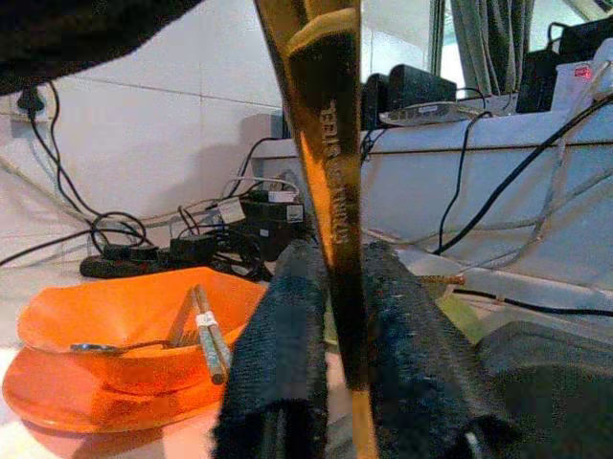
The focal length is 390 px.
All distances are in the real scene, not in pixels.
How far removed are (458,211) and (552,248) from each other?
11.6cm

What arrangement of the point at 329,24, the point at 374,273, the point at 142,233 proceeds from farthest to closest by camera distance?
the point at 142,233 → the point at 374,273 → the point at 329,24

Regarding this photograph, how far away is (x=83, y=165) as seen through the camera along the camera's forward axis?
688 mm

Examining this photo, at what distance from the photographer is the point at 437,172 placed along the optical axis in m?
0.534

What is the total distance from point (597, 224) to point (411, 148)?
0.246 m

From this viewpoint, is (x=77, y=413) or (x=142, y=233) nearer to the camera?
(x=77, y=413)

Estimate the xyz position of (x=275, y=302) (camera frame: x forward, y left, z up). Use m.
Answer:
(0.074, 0.006, -0.014)

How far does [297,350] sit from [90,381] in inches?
11.42

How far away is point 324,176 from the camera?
0.229 ft

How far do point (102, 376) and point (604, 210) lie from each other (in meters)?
0.480

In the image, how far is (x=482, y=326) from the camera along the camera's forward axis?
1.286ft

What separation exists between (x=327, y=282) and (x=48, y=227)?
747 mm

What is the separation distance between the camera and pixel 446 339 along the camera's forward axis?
6.3 centimetres

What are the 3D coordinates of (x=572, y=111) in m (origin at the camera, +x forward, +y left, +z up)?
(0.394, -0.276, 0.120)

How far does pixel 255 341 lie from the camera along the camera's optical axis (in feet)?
0.213

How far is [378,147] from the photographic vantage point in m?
0.607

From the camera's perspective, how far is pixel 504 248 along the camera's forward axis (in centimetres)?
47.2

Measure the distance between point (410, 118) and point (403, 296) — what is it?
0.482 meters

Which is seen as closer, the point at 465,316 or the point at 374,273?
the point at 374,273

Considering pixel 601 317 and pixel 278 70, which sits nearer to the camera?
pixel 278 70

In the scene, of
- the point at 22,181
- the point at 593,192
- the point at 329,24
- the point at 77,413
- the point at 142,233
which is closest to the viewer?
the point at 329,24

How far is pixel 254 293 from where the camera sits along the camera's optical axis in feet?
1.156

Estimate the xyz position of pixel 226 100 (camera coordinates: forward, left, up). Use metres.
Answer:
(0.837, 0.171, 0.276)
